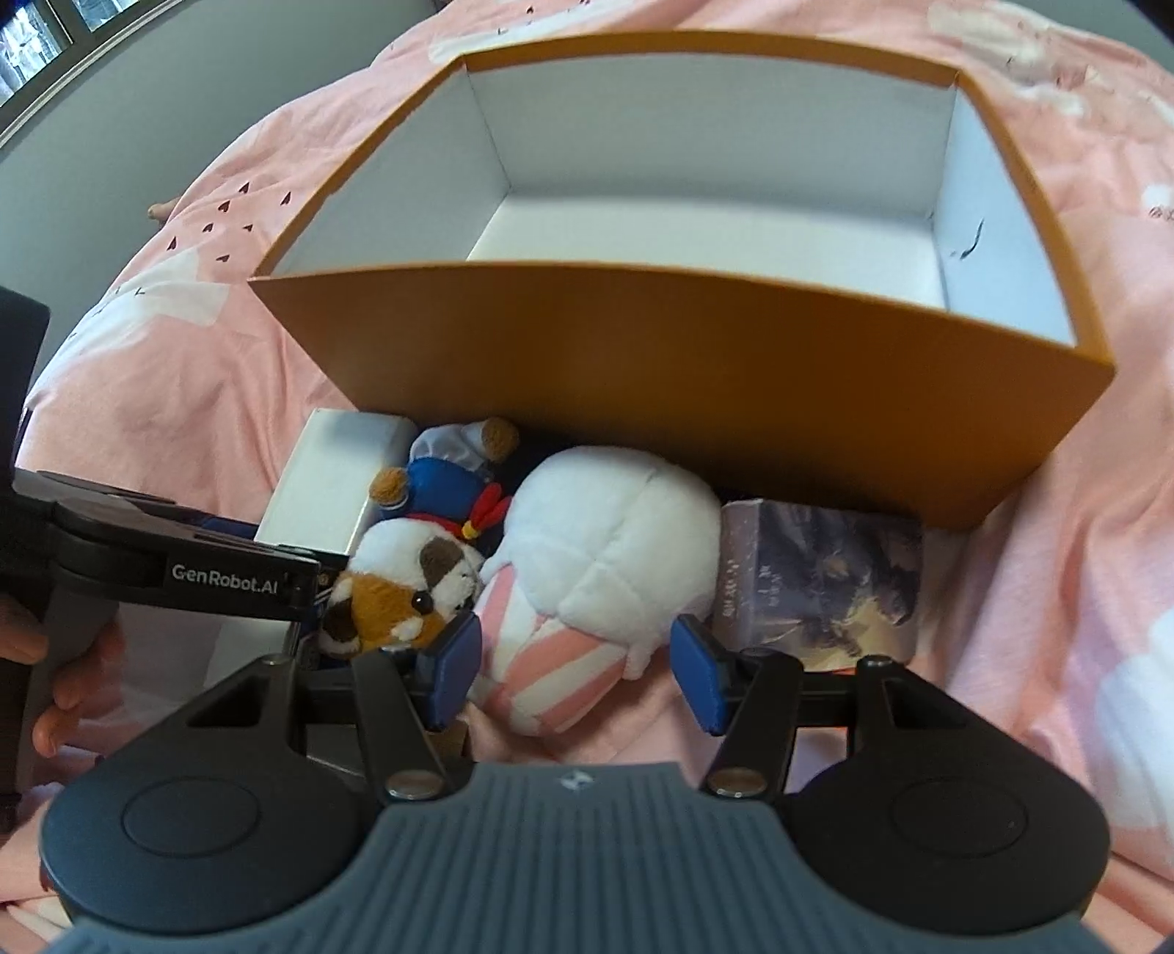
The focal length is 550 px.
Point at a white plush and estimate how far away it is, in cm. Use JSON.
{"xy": [608, 551], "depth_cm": 16.5}
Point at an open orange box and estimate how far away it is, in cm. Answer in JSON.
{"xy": [682, 366], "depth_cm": 15.5}
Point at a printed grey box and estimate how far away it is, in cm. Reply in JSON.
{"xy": [821, 587], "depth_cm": 17.0}
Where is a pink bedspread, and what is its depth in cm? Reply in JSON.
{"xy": [1063, 551], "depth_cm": 12.5}
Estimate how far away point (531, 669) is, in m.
0.165
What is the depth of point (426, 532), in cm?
19.3
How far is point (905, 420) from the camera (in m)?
0.143
